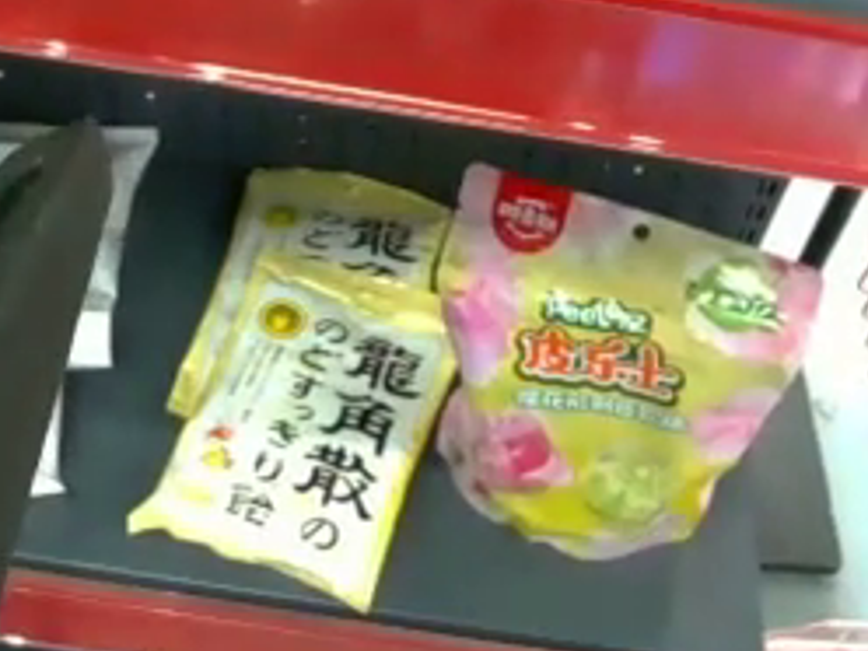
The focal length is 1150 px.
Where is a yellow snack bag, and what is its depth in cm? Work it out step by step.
Location: (302, 442)
Endpoints: (250, 560), (350, 273)
Size in pixels = √((350 − 250)² + (560 − 273)²) = 304 px
Real size ≈ 17.5 cm
Distance from the camera = focal length × real size ÷ size in pixels = 1150 × 17.5 ÷ 304 = 66.2 cm
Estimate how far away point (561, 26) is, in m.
0.275
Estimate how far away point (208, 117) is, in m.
0.730
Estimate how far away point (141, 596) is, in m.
0.578
